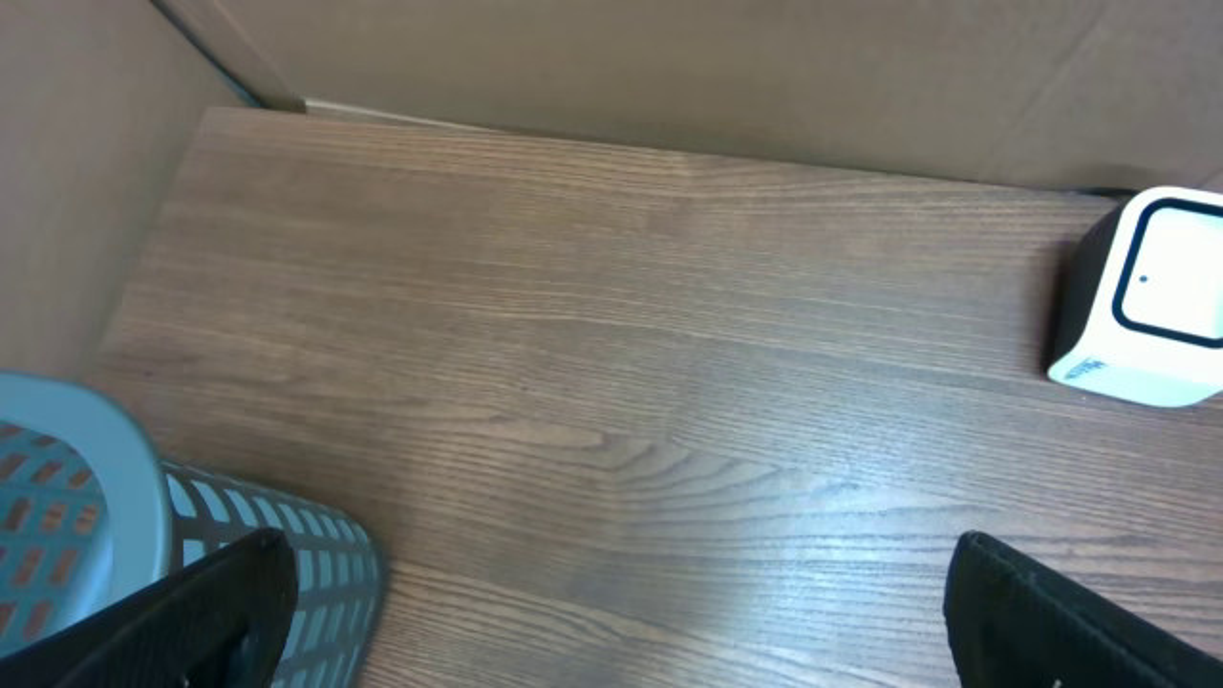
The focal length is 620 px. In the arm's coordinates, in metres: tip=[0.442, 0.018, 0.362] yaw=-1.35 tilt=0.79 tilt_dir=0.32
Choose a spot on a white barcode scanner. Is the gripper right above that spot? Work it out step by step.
White barcode scanner: at (1139, 327)
Where the gripper would land: (661, 560)
Gap right in the image ≈ 0.305 m
Gap up in the image ≈ 0.142 m
Image right, in the arm's axes = (cos(yaw), sin(yaw)) = (cos(-1.35), sin(-1.35)) = (0.219, -0.976)
Image up, in the arm's axes = (-sin(yaw), cos(yaw)) = (0.976, 0.219)
Move = gap right · image right + gap up · image up = 0.305 · (0.219, -0.976) + 0.142 · (0.976, 0.219) = (0.205, -0.267) m
Target = tip + move = (0.442, 0.018) + (0.205, -0.267) = (0.647, -0.249) m
Length of the move = √(0.205² + (-0.267)²) = 0.337 m
Lined up (within 0.02 m)? 0.337 ≥ 0.02, so no
